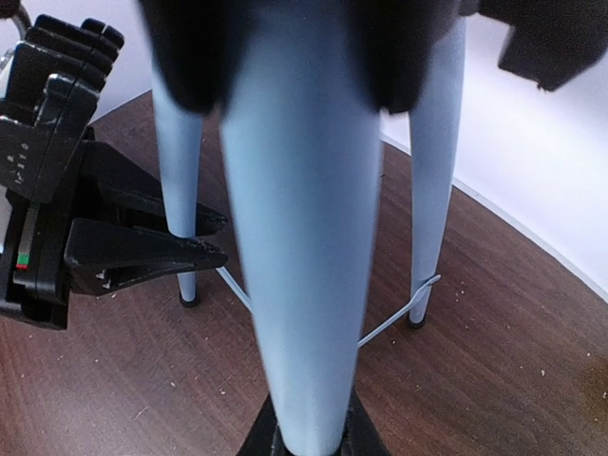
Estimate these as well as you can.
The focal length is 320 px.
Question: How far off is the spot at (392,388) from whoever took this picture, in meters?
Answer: 0.263

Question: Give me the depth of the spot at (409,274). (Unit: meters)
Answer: 0.335

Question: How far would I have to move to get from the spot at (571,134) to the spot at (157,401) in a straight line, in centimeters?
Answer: 52.1

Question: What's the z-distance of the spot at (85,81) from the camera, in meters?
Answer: 0.051

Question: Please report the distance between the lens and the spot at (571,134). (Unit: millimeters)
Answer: 279

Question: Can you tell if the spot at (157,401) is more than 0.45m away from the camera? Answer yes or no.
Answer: No.

